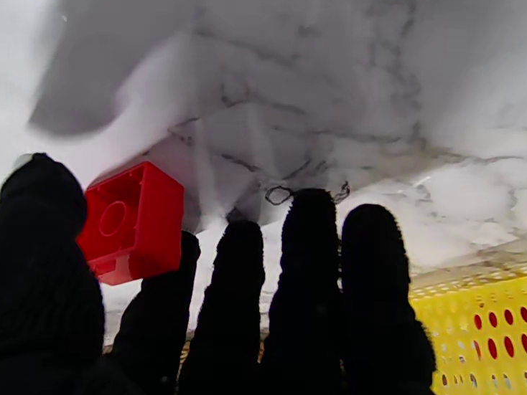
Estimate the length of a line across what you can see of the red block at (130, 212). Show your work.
Physical span ≈ 3.7 cm
Endpoints: (126, 281), (134, 167)
Span in the image = sqrt((134 - 126)^2 + (281 - 167)^2) = 114 px
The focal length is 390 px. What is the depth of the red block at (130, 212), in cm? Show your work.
Distance from the camera = focal length * physical span / span in the image = 390 * 3.7 / 114 = 12.7 cm
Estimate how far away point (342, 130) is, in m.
0.113
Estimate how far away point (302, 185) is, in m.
0.137
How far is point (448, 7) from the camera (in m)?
0.081
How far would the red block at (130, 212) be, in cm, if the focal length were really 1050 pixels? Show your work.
Distance from the camera = focal length * physical span / span in the image = 1050 * 3.7 / 114 = 34.1 cm
